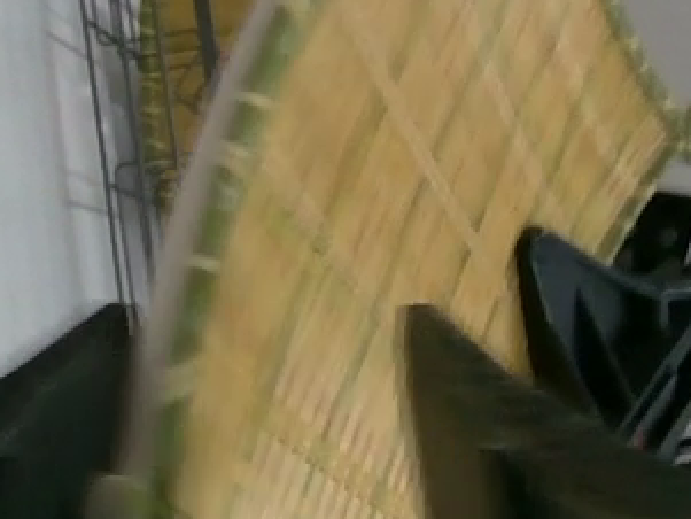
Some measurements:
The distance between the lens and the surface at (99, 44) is 0.614 m.
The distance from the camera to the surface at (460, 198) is 0.234 m.
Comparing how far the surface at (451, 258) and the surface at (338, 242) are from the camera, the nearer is the surface at (338, 242).
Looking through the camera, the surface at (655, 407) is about 0.325 m away.
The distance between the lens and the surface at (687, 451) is 0.381 m.
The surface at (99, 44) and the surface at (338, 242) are 0.486 m apart.
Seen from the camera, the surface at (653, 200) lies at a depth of 0.401 m.
